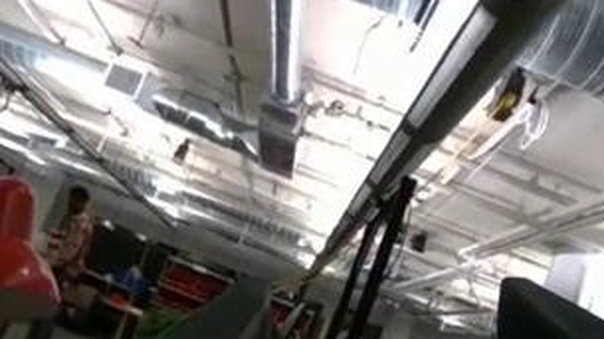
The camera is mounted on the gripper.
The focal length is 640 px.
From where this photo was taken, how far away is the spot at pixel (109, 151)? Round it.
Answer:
605 centimeters
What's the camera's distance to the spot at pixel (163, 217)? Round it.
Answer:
610 centimeters
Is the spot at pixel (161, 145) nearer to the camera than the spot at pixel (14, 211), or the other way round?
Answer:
the spot at pixel (14, 211)
